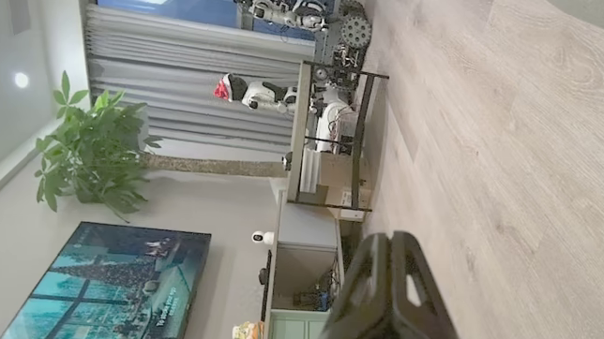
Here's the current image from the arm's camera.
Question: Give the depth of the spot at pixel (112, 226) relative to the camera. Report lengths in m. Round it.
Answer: 2.9

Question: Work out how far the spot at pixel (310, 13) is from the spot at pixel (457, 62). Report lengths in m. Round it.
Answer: 2.0

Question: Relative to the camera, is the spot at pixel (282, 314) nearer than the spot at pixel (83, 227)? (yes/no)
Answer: yes

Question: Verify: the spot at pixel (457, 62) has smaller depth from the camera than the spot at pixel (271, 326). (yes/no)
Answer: yes

